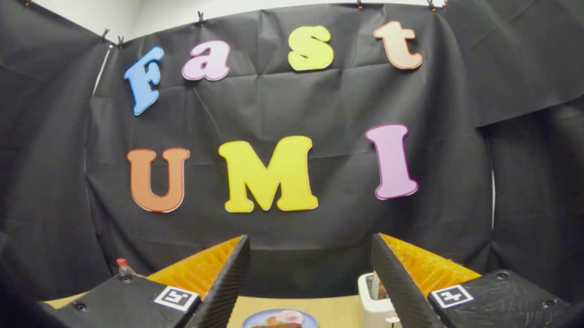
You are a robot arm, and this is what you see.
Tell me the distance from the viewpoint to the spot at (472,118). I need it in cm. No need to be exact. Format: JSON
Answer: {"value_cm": 71}
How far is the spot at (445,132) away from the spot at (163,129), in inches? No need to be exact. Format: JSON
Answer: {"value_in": 45}
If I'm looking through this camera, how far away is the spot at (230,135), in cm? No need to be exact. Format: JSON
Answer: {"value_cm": 91}
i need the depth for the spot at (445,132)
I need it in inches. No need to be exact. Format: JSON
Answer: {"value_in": 30}
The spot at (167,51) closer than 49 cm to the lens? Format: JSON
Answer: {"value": false}
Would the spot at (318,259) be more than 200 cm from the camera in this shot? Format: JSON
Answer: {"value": false}
